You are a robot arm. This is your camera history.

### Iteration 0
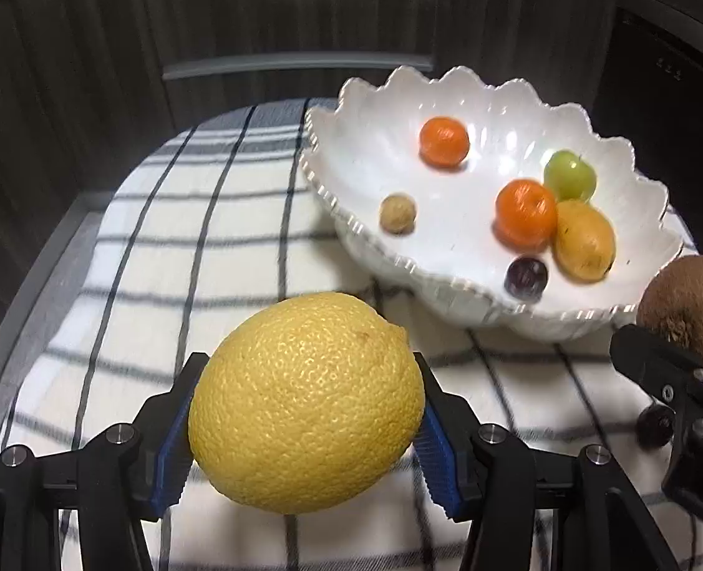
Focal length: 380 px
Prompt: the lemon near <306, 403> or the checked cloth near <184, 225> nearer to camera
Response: the lemon

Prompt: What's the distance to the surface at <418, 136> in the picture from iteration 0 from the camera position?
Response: about 32.8 centimeters

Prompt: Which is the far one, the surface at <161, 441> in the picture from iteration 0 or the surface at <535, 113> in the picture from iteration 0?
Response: the surface at <535, 113> in the picture from iteration 0


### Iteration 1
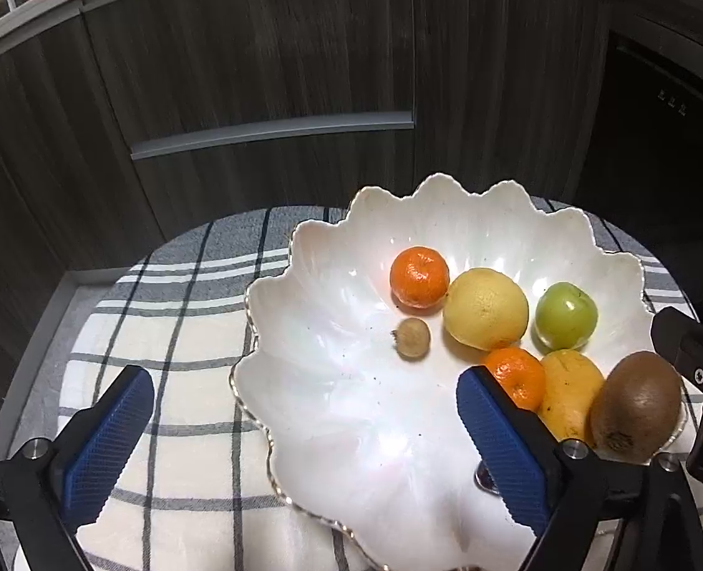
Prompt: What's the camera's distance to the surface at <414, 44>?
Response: about 57.7 centimeters

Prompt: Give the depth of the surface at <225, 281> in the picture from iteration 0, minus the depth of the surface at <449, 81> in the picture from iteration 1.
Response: -38.7 centimeters


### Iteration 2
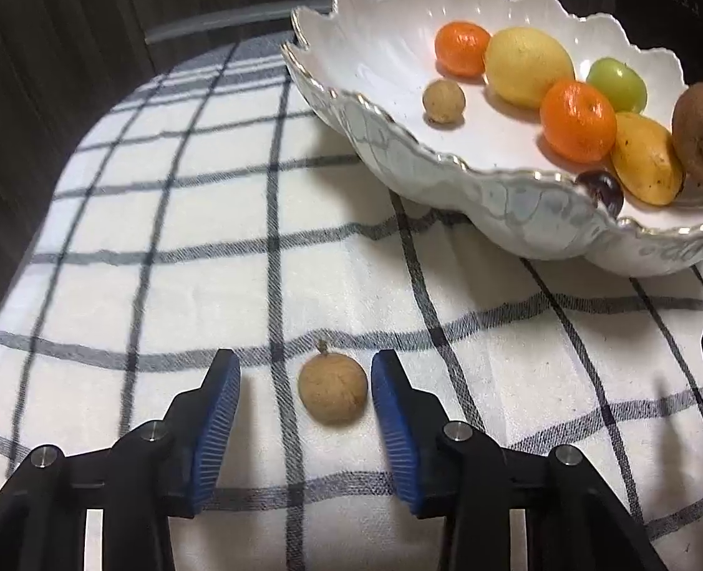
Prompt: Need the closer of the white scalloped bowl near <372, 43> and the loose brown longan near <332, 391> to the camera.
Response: the loose brown longan


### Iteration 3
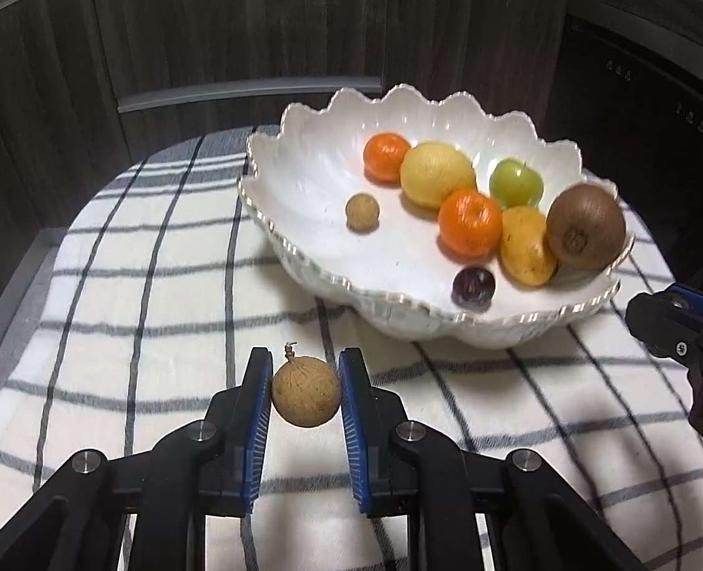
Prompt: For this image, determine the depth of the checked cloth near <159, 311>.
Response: about 23.4 centimeters

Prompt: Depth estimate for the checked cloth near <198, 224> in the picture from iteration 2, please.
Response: about 17.6 centimeters

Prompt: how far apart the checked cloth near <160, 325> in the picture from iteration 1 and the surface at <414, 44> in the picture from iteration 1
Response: about 60.7 centimeters

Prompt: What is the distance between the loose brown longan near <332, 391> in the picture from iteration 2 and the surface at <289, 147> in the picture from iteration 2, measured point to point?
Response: about 15.1 centimeters

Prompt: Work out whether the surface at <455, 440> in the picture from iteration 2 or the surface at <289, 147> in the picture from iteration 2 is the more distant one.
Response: the surface at <289, 147> in the picture from iteration 2

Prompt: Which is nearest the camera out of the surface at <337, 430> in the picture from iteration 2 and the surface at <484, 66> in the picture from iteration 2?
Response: the surface at <337, 430> in the picture from iteration 2

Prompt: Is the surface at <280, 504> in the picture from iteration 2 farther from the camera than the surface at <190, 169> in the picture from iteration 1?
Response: nope

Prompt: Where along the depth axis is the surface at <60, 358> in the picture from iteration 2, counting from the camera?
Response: about 13.2 centimeters

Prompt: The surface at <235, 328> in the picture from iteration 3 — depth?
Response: about 23.1 centimeters

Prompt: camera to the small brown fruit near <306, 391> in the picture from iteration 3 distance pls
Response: about 11.0 centimeters

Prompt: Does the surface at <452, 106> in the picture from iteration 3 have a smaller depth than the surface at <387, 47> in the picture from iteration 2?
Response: nope

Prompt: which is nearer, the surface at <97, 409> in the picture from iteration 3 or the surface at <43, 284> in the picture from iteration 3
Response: the surface at <97, 409> in the picture from iteration 3

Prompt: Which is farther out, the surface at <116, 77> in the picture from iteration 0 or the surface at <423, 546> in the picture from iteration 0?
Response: the surface at <116, 77> in the picture from iteration 0

